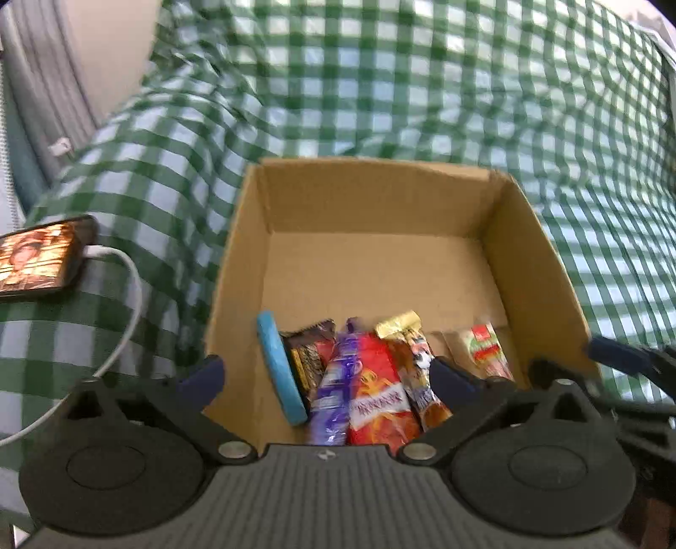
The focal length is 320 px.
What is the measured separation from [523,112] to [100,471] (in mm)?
635

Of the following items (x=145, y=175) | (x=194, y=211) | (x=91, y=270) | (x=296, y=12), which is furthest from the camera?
(x=296, y=12)

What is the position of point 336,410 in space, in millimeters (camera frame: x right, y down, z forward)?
(6, 90, 207)

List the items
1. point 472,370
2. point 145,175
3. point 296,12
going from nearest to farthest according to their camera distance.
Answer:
point 472,370 → point 145,175 → point 296,12

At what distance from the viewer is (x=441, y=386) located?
119 mm

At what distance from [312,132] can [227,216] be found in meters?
0.21

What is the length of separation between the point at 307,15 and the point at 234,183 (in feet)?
1.01

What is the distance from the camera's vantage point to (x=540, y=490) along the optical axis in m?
0.04

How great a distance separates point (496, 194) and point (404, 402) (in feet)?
0.79

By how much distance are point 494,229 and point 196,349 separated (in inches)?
13.84

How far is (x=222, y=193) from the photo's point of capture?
16.63 inches

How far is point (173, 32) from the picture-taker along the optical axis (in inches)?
14.33

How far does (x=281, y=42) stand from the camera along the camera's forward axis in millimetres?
396

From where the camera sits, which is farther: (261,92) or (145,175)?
(261,92)

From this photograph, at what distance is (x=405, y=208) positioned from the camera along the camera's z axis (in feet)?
1.09

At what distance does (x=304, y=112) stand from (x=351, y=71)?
0.352ft

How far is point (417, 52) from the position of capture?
40.3cm

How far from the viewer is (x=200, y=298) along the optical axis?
33.4 cm

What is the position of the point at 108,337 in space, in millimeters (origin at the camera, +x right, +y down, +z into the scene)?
(-164, 42, 190)

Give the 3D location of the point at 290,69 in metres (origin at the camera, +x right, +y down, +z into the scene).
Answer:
(-0.062, -0.348, 0.427)

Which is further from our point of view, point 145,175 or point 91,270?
point 145,175

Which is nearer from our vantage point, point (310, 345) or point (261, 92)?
point (310, 345)

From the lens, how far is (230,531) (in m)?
0.04
